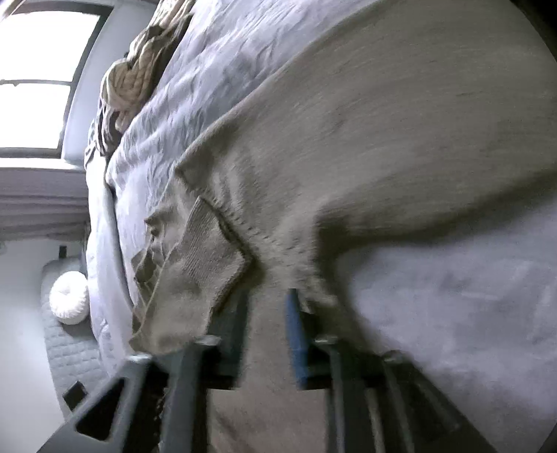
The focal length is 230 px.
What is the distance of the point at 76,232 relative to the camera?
1.476 metres

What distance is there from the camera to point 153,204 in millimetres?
290

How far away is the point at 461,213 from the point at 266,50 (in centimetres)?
18.7

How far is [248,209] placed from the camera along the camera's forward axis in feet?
0.524

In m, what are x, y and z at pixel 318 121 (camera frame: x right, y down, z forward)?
(0.024, -0.063, 0.125)

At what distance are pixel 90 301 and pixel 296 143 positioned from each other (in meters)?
1.473

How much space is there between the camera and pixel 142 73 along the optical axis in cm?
32.5

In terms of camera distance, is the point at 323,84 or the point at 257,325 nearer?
the point at 323,84

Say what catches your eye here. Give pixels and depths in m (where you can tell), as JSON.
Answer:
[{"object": "round white cushion", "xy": [68, 298]}, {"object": "quilted grey mat", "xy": [72, 350]}, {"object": "chunky cream knitted throw", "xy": [135, 71], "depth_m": 0.318}, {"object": "bright window", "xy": [31, 79]}, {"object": "pale lavender bedspread", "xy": [213, 82], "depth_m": 0.194}, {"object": "ribbed cuff", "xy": [205, 257]}]

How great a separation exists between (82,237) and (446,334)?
2.417m

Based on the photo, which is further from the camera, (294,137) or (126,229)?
(126,229)

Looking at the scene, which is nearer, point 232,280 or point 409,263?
point 409,263

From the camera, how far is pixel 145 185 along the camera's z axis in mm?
315

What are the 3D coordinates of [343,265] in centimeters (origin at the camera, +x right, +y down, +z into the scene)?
(3.5, 2.1, 11.7)

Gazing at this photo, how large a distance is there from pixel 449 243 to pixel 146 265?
13.11 inches

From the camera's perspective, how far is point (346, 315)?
0.367ft

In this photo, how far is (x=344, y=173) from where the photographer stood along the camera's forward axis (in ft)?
0.373

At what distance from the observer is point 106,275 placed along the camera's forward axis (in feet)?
1.578
